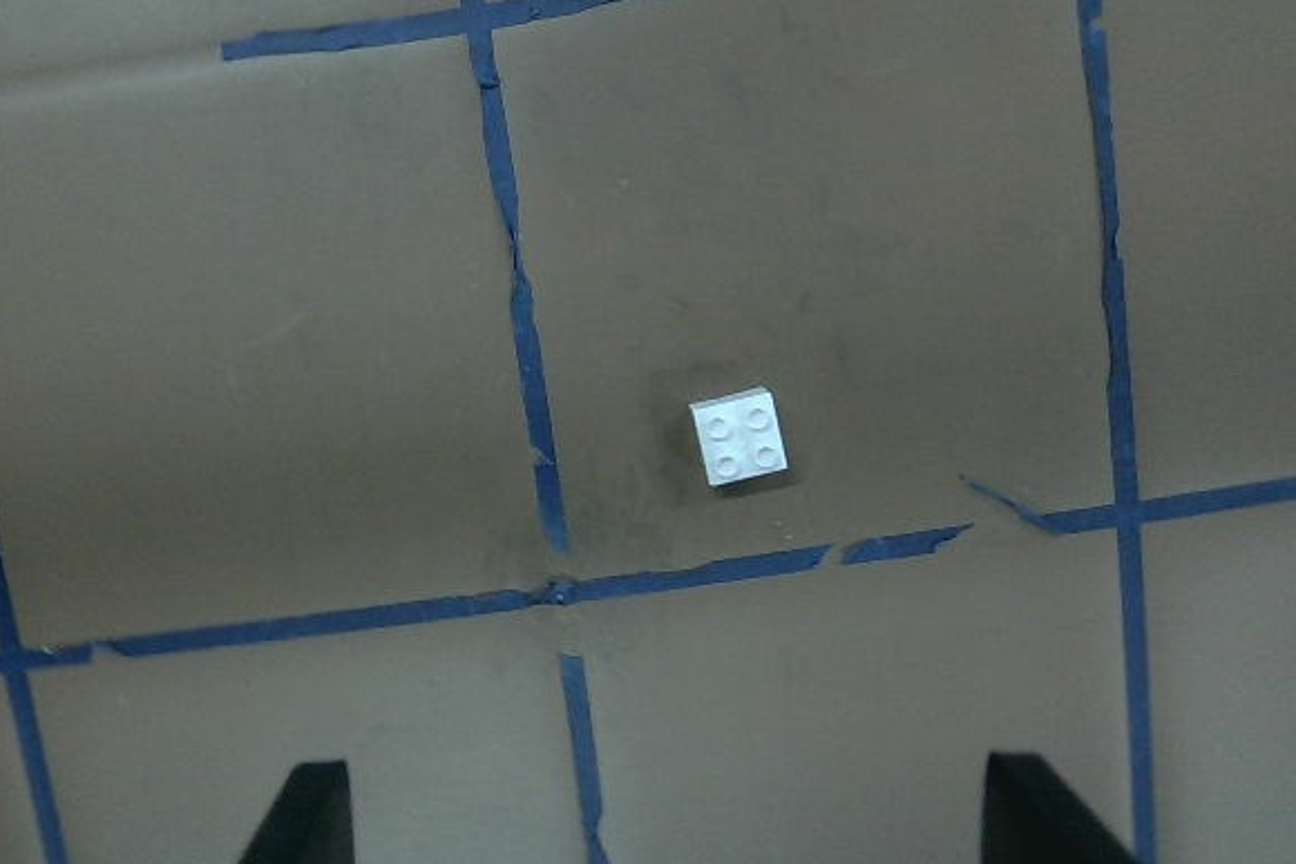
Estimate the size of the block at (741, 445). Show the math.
Real span ≈ 3.3 cm
Edges: (730, 396), (749, 476)
Span in pixels = √((749 - 730)² + (476 - 396)²) = 82 px
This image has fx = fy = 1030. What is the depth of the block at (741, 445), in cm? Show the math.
Depth = focal length × real span / span in pixels = 1030 × 3.3 / 82 = 41.5 cm
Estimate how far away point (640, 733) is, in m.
0.45
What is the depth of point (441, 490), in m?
0.43
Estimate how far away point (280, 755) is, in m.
0.45
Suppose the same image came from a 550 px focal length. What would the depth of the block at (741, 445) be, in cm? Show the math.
Depth = focal length × real span / span in pixels = 550 × 3.3 / 82 = 22.1 cm
